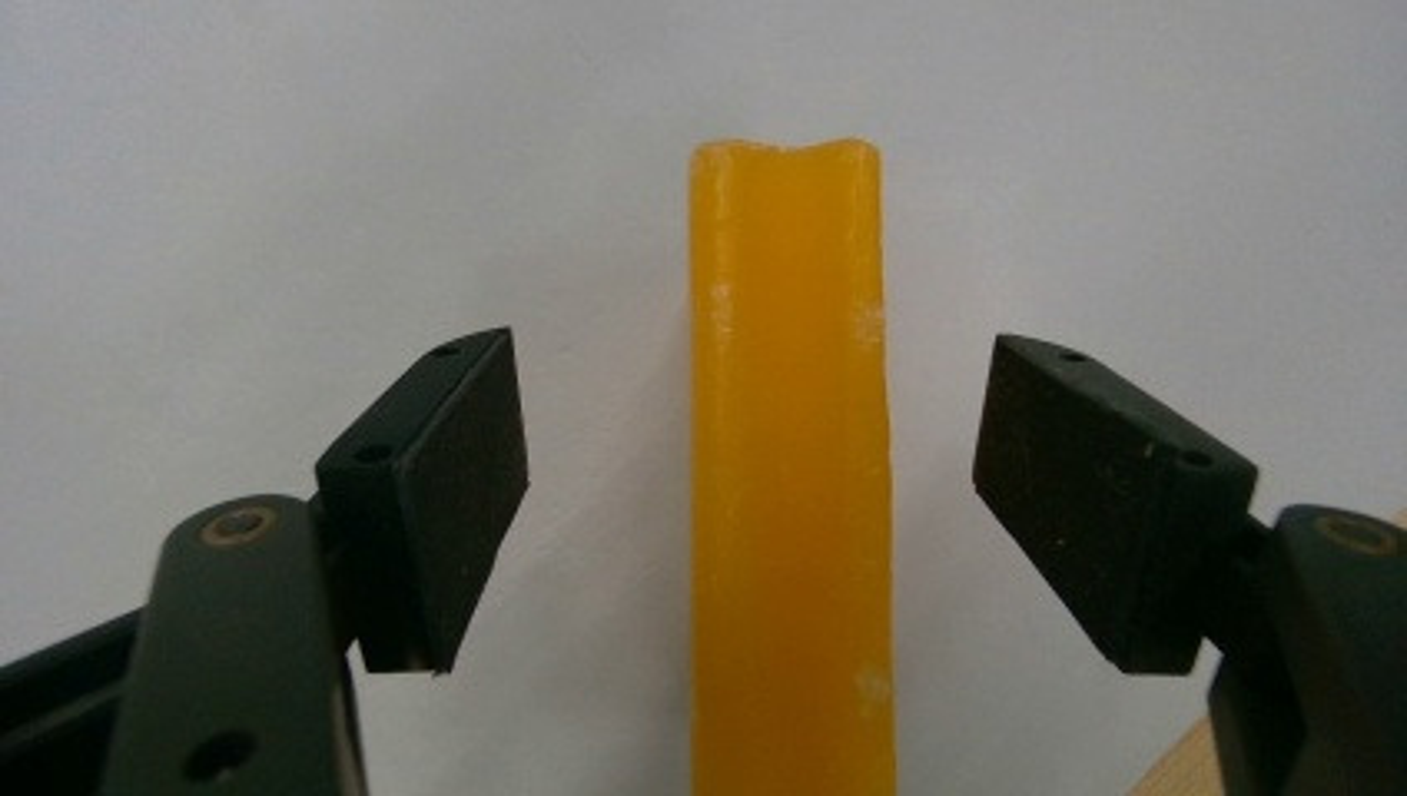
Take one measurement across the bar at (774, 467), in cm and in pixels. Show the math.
Real span ≈ 2.8 cm
Endpoints: (696, 468), (888, 467)
Apparent span = sqrt((888 - 696)^2 + (468 - 467)^2) = 192 px
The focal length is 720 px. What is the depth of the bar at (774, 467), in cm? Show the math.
Distance = focal length * real span / apparent span = 720 * 2.8 / 192 = 10.5 cm
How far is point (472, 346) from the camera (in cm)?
10.0
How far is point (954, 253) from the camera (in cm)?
17.7
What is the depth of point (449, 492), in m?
0.08
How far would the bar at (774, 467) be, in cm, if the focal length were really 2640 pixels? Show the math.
Distance = focal length * real span / apparent span = 2640 * 2.8 / 192 = 38.5 cm
